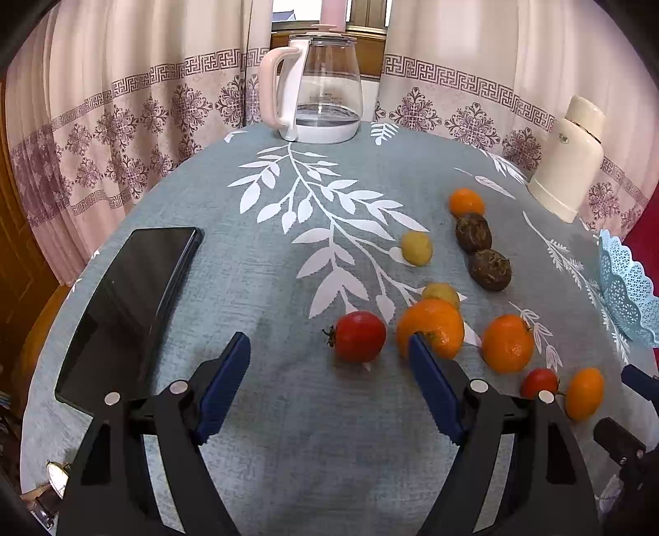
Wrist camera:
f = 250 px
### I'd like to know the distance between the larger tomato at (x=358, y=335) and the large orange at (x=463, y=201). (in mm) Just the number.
200

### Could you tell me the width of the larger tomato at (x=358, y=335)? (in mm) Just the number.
29

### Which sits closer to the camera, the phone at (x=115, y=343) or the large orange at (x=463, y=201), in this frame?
phone

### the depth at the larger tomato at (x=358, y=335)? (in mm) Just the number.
125

